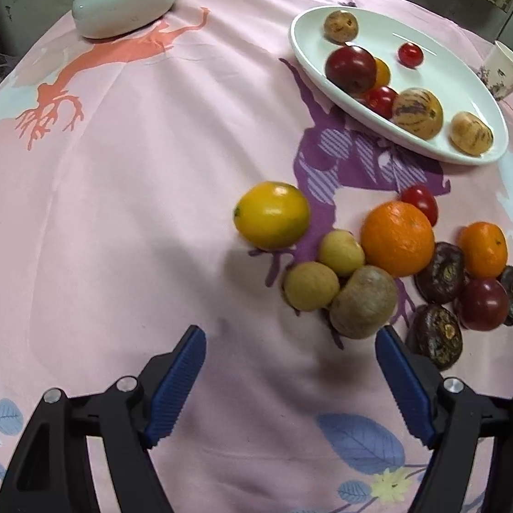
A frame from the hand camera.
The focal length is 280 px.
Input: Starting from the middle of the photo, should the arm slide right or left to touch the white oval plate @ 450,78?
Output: Right.
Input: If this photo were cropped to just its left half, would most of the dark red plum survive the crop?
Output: No.
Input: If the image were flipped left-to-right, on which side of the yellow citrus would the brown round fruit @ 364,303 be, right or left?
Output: Left.
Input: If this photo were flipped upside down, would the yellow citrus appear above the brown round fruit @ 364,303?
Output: No.
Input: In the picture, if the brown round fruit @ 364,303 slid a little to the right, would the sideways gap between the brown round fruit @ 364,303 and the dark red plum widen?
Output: No.
